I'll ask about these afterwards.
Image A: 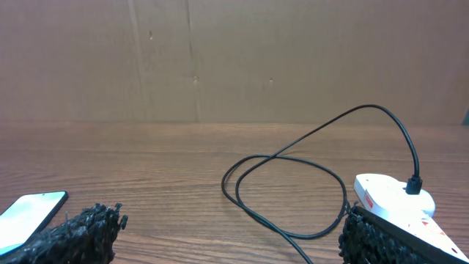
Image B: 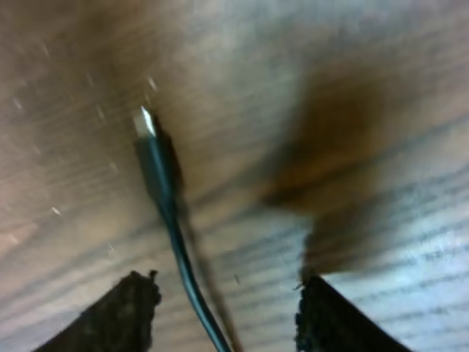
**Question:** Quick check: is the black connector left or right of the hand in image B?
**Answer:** Left

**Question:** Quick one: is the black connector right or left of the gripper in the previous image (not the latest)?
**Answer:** Right

